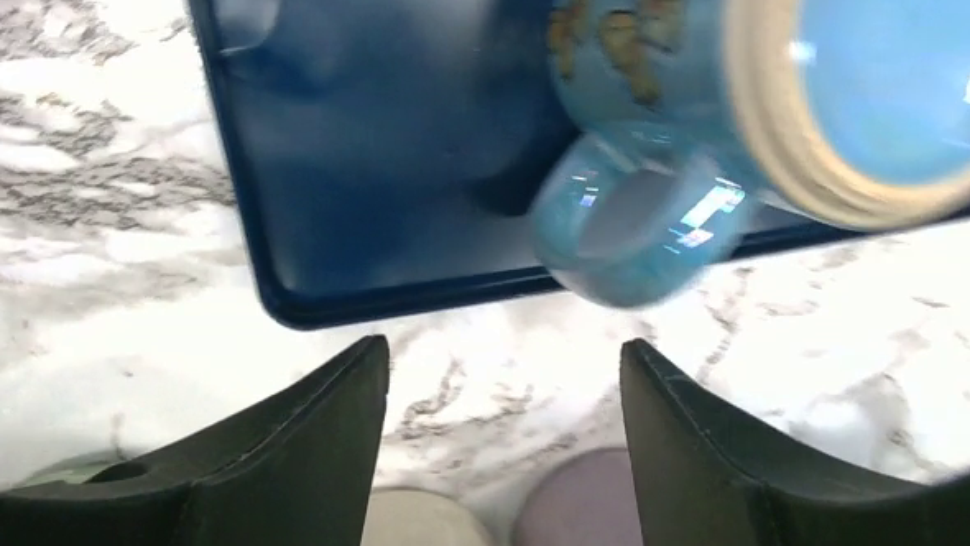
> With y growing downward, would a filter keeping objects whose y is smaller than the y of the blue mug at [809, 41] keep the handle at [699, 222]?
no
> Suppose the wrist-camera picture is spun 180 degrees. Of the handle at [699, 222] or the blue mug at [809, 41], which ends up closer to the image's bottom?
the blue mug
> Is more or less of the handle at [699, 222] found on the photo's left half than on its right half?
less
